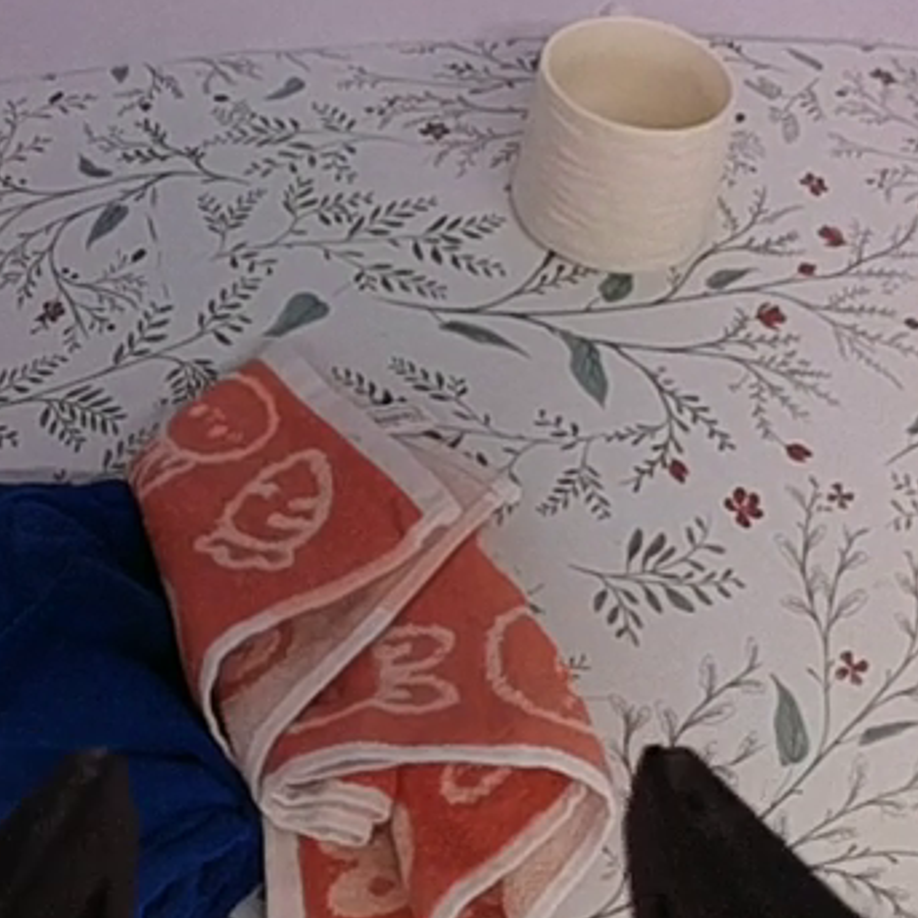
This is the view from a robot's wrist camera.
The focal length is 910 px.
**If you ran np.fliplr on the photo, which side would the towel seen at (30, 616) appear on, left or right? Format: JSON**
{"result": "right"}

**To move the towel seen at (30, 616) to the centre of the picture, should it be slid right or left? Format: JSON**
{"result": "right"}

